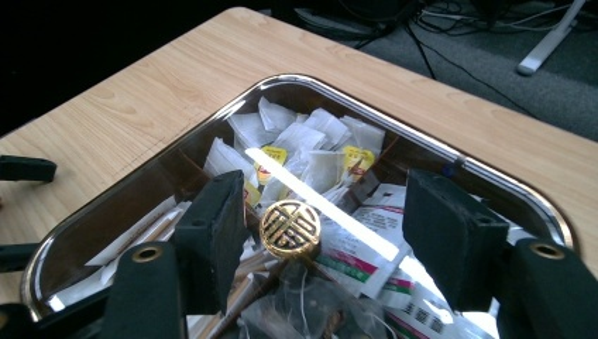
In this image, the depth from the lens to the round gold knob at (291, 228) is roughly 7 in.
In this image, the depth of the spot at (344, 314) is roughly 6 in.
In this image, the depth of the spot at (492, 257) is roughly 3 in.
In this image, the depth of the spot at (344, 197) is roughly 8 in.
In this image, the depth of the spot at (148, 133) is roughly 13 in.
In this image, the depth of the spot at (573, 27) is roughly 59 in.
